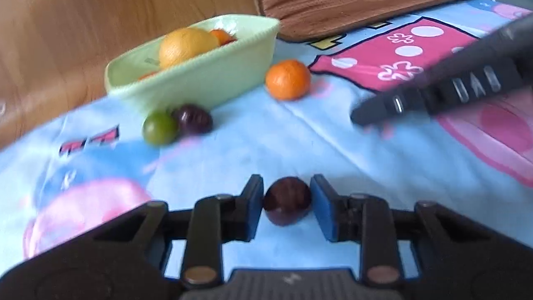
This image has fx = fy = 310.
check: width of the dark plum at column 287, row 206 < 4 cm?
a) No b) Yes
b
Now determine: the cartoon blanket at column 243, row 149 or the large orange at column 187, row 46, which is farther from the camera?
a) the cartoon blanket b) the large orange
b
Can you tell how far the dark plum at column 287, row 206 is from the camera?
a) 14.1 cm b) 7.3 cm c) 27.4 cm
a
